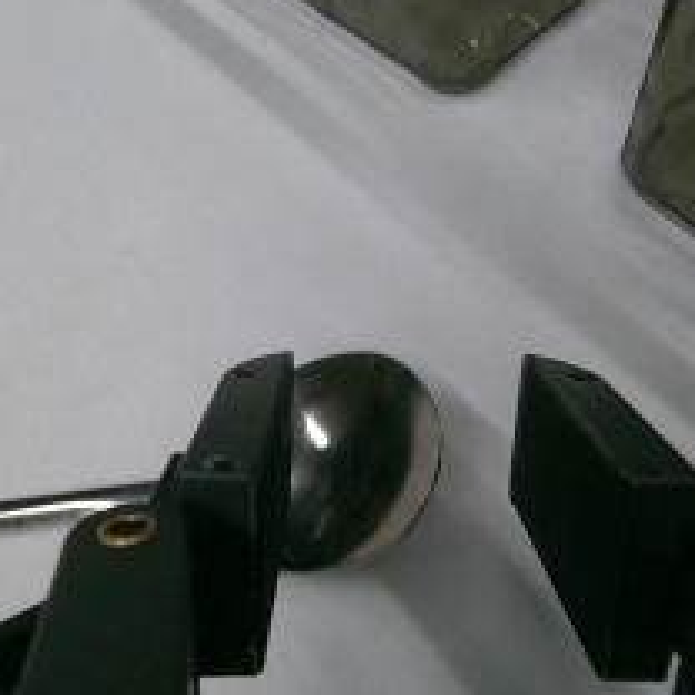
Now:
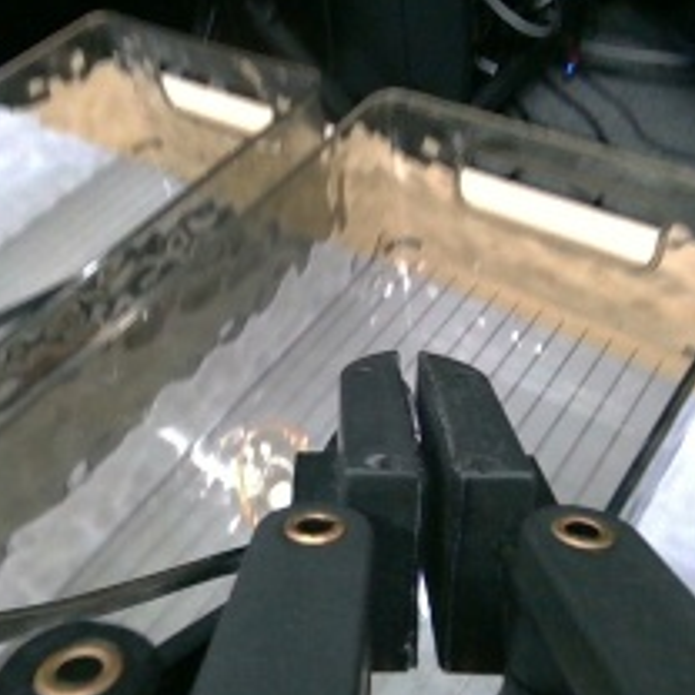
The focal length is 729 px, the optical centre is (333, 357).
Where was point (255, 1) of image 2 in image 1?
out of view
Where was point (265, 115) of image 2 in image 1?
out of view
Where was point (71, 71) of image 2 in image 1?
out of view
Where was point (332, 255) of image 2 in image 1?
out of view
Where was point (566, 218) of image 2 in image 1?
out of view
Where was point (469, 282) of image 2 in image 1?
out of view
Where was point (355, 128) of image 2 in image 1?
out of view
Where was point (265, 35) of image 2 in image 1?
out of view
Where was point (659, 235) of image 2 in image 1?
out of view
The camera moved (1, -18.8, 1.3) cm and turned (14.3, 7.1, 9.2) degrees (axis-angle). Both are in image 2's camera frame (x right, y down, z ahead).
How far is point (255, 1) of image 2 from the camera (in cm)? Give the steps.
In image 1: out of view, so can't triangulate
Depth ~ 134.0 cm
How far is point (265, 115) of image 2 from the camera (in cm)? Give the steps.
In image 1: out of view, so can't triangulate
Depth ~ 33.9 cm
